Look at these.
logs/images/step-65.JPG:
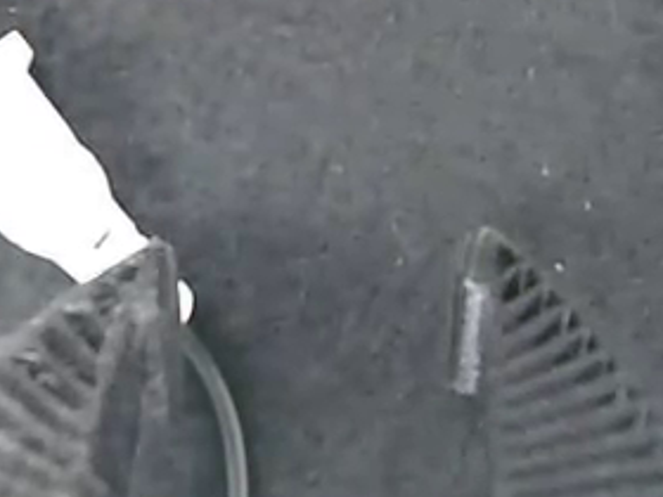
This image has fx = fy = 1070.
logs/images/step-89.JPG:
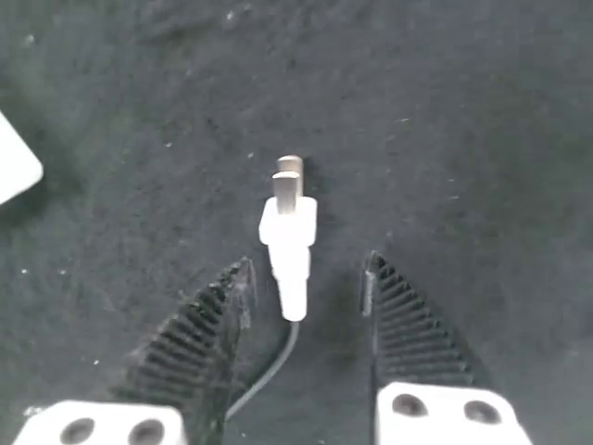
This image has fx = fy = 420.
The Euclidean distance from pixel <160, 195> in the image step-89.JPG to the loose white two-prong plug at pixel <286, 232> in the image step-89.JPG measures 1.6 inches.
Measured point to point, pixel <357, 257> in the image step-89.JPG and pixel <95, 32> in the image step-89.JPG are 4.0 inches apart.
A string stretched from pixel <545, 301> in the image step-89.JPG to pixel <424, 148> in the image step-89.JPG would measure 3.1 inches.
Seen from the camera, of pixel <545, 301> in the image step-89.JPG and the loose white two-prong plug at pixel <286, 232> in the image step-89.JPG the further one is pixel <545, 301> in the image step-89.JPG.
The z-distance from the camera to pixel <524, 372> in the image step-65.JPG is 4.1 inches.
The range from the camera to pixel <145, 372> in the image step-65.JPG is 4.5 inches.
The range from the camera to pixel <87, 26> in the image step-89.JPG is 4.3 inches.
